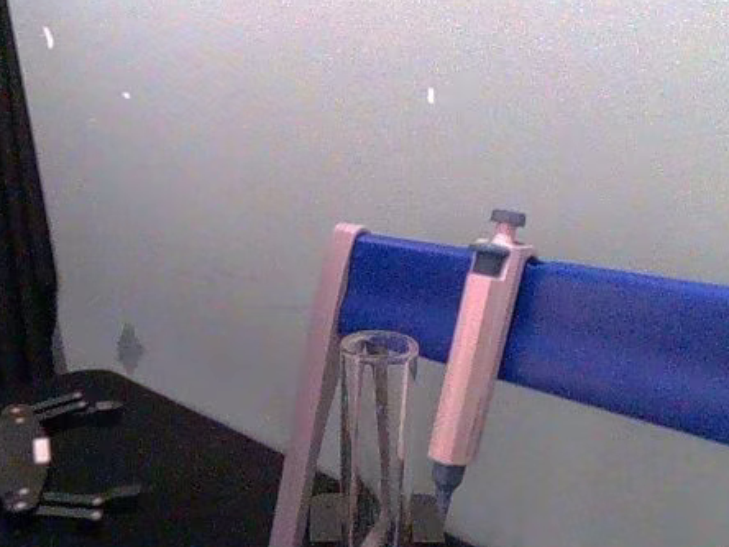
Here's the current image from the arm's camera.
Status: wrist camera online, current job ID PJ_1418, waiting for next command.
Prompt: Which is the far one, the open-mouthed test tube near (378, 459) or the spot at pixel (66, 266)?
Response: spot at pixel (66, 266)

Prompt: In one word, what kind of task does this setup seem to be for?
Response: Pipetting

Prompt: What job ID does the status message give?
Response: The job ID is PJ_1418.

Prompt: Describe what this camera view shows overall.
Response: A pink pipette with dark grey ends hangs on a blue bar held by a pink upright, with a clear open-topped cylinder standing in front. A black surface with a dark jointed device on it is at the lower left. Behind everything is a plain pale grey wall, with dark fabric at the left edge.

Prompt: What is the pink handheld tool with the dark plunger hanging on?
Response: The blue bar

